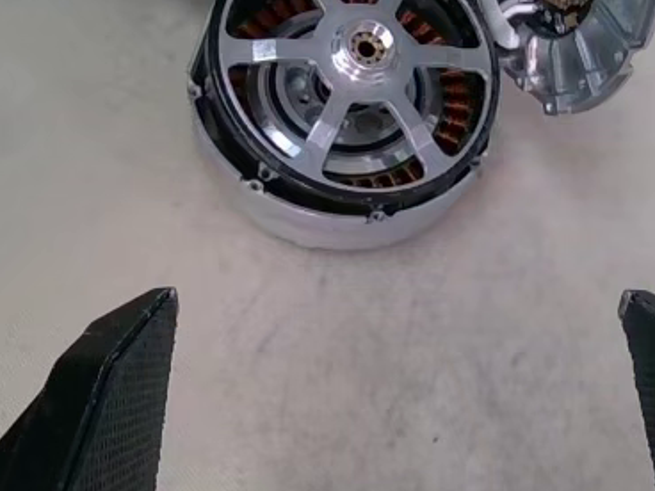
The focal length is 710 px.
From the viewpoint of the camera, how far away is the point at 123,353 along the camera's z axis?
84mm

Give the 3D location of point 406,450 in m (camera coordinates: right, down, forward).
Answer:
(0.021, 0.055, 0.191)

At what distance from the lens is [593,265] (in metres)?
0.220

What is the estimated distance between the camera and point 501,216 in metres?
0.223

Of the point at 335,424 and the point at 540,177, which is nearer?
the point at 335,424

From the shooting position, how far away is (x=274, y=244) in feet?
0.690

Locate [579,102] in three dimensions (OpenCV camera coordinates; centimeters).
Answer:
(6.2, -3.5, 17.2)

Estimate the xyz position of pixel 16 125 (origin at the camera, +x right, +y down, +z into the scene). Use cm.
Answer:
(-9.6, -3.7, 21.6)

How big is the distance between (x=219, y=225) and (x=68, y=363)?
13.1 cm

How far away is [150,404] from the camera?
0.306ft

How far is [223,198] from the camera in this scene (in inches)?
8.45

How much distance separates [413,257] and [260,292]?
0.047 meters

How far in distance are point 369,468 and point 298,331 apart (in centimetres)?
4.1

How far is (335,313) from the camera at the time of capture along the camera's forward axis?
0.204 meters

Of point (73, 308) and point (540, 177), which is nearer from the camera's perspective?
point (73, 308)

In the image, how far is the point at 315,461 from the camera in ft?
0.613

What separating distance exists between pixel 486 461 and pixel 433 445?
1.5cm

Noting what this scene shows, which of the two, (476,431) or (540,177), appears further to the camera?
(540,177)

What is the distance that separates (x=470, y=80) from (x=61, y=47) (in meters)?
0.134

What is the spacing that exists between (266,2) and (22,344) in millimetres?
116

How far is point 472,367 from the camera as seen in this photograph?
202mm
